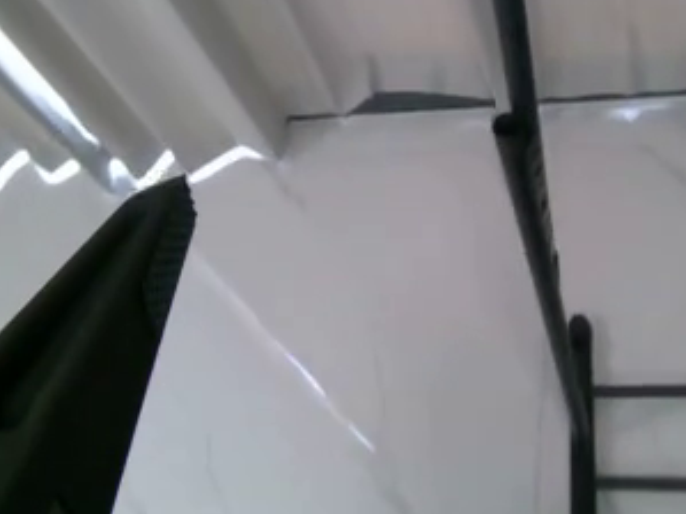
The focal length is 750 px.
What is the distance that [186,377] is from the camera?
143.7cm

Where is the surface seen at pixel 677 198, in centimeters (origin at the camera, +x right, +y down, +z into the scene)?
(61.5, -10.7, 129.9)

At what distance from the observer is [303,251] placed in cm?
149.5

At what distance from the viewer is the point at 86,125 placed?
63.95 inches

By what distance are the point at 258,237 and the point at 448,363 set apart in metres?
0.499

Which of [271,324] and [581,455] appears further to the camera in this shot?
[271,324]

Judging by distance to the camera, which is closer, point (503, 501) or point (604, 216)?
point (503, 501)

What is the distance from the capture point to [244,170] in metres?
1.650

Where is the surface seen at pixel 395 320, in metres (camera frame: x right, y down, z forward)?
(0.100, 0.113, 1.353)

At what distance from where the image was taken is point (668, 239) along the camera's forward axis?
1265 mm

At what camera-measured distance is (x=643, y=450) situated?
1.103 m

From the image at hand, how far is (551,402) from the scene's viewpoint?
1182 millimetres

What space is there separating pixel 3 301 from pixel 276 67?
776mm

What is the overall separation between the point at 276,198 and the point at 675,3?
0.873 metres

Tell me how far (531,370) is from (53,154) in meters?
1.210

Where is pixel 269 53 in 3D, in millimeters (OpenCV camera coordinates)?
(-148, -424, 1544)

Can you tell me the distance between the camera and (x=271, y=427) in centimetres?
132.8

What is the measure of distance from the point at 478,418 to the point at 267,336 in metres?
0.436

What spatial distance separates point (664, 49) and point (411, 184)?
22.01 inches

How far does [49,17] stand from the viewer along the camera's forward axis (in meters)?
1.434

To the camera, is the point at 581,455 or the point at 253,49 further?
the point at 253,49

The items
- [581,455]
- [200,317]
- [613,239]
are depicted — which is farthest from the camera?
[200,317]

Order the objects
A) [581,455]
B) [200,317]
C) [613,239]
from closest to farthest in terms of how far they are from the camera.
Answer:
[581,455]
[613,239]
[200,317]
